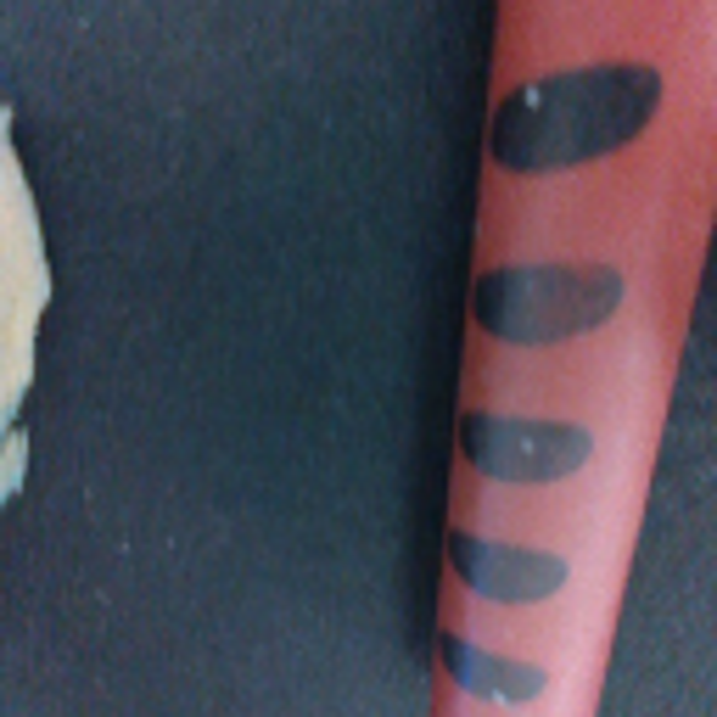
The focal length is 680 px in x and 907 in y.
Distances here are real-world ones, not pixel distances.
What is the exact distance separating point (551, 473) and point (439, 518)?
2.9 cm

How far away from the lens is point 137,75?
0.224 feet

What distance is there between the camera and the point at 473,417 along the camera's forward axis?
0.219ft

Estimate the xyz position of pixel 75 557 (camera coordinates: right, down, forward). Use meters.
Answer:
(-0.037, 0.019, 0.090)

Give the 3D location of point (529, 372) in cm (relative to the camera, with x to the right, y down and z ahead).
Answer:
(1.5, 0.0, 6.1)

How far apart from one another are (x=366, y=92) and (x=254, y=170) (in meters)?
0.01

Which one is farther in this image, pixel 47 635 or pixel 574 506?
pixel 47 635

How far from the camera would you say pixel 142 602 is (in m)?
0.09

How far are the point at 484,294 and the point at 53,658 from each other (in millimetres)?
74

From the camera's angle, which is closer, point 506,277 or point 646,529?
point 506,277

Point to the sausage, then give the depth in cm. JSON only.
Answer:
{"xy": [574, 366], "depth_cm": 5.9}

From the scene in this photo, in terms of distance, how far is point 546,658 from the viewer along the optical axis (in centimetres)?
6.9

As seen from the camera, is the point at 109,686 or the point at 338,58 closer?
the point at 338,58

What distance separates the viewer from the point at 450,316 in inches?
3.11

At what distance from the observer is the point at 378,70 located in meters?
0.07

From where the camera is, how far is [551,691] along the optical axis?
73mm

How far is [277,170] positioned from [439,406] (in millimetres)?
29

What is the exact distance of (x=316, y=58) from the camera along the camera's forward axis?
0.07 m
